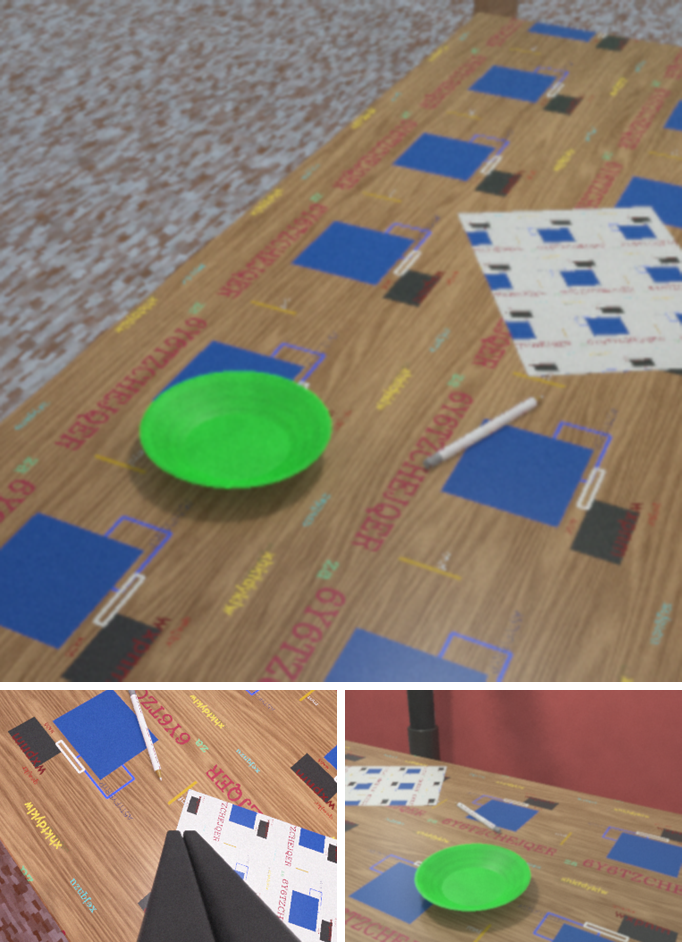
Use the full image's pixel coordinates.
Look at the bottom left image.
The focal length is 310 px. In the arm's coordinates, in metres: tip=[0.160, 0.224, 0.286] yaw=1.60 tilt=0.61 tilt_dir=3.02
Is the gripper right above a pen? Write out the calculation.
Pen: at (145, 732)
Where the gripper would land if lowered vertically: (143, 886)
Error right in the picture ≈ 0.000 m
Error up in the picture ≈ 0.182 m
Picture right, in the arm's axes = (cos(yaw), sin(yaw)) = (cos(1.60), sin(1.60)) = (-0.029, 1.000)
Picture up, in the arm's axes = (-sin(yaw), cos(yaw)) = (-1.000, -0.029)
Move = error right × picture right + error up × picture up = 0.000 × (-0.029, 1.000) + 0.182 × (-1.000, -0.029) = (-0.182, -0.005) m
Target = tip + move = (0.160, 0.224) + (-0.182, -0.005) = (-0.022, 0.219) m
Length of the move = √((-0.182)² + (-0.005)²) = 0.182 m
Lined up (within 0.02 m)? 0.182 ≥ 0.02, so no
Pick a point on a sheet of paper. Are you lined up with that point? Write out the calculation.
Sheet of paper: at (326, 894)
Where the gripper would land if lowered vertically: (143, 886)
Error right in the picture ≈ 0.204 m
Error up in the picture ≈ -0.009 m
Picture right, in the arm's axes = (cos(yaw), sin(yaw)) = (cos(1.60), sin(1.60)) = (-0.029, 1.000)
Picture up, in the arm's axes = (-sin(yaw), cos(yaw)) = (-1.000, -0.029)
Move = error right × picture right + error up × picture up = 0.204 × (-0.029, 1.000) + (-0.009) × (-1.000, -0.029) = (0.003, 0.204) m
Target = tip + move = (0.160, 0.224) + (0.003, 0.204) = (0.163, 0.428) m
Length of the move = √(0.003² + 0.204²) = 0.204 m
Lined up (within 0.02 m)? 0.204 ≥ 0.02, so no
